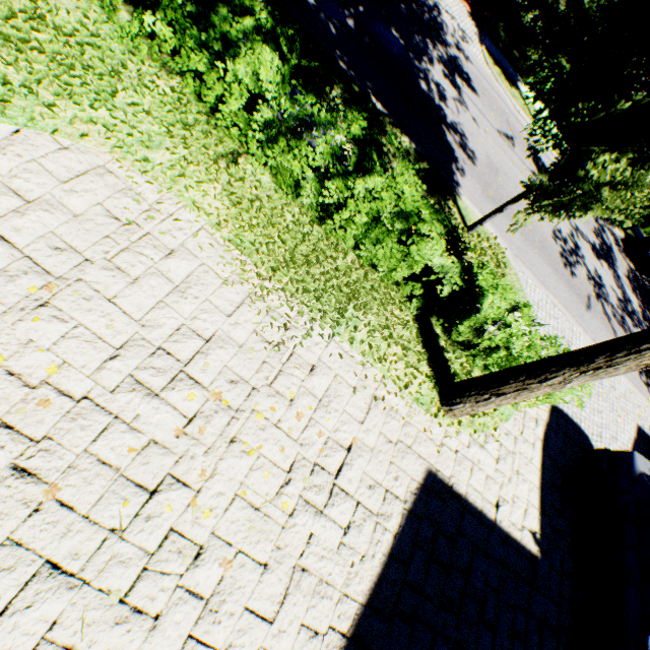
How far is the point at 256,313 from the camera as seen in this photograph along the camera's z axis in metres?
4.68

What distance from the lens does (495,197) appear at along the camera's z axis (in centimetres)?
995

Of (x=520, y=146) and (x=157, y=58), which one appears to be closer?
(x=157, y=58)

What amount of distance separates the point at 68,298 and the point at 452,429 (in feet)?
19.8

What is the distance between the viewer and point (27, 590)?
9.07ft

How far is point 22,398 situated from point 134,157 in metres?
3.35

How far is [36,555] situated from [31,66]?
5.71 metres

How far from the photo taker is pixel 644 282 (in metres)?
15.0

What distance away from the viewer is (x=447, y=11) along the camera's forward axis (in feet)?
44.1

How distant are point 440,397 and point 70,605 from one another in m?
5.44

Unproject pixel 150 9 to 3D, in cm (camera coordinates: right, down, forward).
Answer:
(-283, -513, 529)

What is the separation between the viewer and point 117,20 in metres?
5.06

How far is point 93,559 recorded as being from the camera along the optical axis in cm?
303

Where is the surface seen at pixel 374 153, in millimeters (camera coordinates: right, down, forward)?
(768, -2670, 5070)

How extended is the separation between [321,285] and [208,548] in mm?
3784

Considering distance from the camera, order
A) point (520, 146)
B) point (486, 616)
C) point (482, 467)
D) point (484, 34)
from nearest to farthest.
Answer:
point (486, 616)
point (482, 467)
point (520, 146)
point (484, 34)

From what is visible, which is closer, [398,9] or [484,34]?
[398,9]

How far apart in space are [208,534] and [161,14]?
690 cm

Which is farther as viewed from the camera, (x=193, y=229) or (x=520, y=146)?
(x=520, y=146)

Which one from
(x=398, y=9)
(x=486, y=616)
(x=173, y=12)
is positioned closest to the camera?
(x=173, y=12)

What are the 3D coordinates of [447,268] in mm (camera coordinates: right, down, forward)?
(2081, -959, 5527)

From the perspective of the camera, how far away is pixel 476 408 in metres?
5.47

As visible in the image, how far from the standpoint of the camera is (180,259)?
14.4ft
